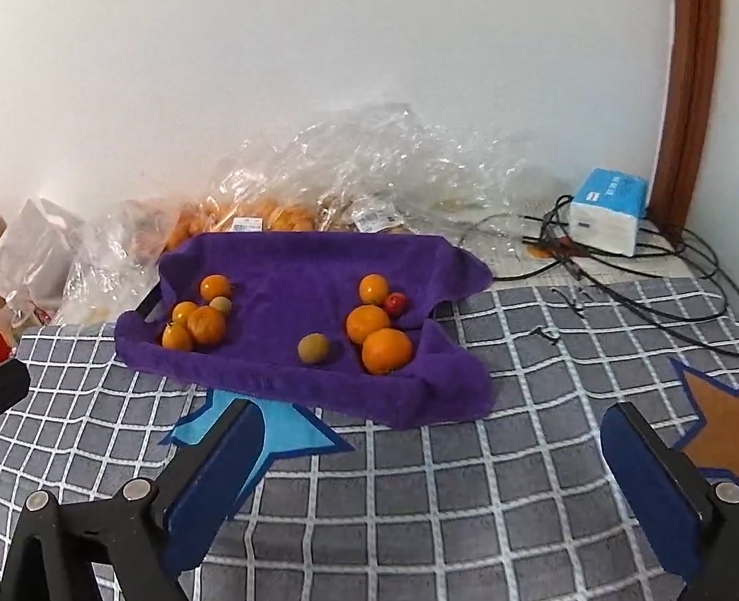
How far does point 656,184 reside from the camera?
522mm

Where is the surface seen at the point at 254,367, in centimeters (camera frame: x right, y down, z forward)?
(-9.6, 5.5, 32.8)

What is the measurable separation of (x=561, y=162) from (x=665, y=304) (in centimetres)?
28.7

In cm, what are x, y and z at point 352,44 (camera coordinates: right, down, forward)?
(-3.4, -34.4, 47.6)

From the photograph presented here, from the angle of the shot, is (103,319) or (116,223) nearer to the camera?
(103,319)

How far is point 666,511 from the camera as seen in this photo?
0.061 meters

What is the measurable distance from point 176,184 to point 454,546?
2.148ft

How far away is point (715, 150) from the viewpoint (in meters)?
0.398

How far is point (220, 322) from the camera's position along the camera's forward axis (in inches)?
15.43

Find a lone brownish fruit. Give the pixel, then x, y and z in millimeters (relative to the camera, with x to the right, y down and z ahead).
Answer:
[314, 349], at (-48, 42, 353)

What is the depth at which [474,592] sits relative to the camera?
197 millimetres

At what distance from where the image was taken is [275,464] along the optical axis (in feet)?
0.968

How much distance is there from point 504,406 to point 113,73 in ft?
2.415

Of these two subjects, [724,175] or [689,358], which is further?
[724,175]

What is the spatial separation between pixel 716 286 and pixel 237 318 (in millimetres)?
572

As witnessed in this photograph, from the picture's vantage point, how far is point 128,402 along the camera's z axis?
0.356 metres

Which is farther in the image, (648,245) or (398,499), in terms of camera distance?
(648,245)

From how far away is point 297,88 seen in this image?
0.521 m
